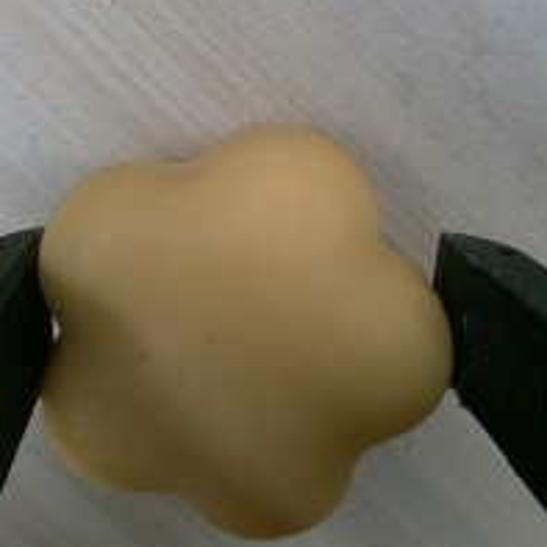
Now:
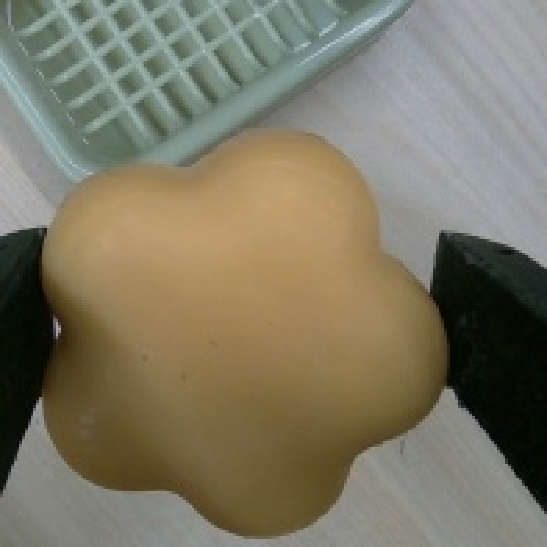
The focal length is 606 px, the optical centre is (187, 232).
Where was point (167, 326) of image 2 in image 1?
moved
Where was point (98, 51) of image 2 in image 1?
out of view
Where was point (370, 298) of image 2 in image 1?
moved
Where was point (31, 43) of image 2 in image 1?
out of view
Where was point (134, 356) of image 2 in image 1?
moved
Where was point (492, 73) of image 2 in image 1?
out of view
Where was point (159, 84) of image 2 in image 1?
out of view
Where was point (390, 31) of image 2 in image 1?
out of view
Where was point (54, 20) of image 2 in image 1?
out of view
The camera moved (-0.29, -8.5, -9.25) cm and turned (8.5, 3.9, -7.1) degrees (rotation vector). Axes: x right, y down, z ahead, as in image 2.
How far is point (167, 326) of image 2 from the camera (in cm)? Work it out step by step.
Match in image 1: it moved, so can't triangulate
Depth ≈ 7.5 cm
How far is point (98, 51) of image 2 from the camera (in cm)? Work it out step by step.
Match in image 1: out of view, so can't triangulate
Depth ≈ 18.5 cm
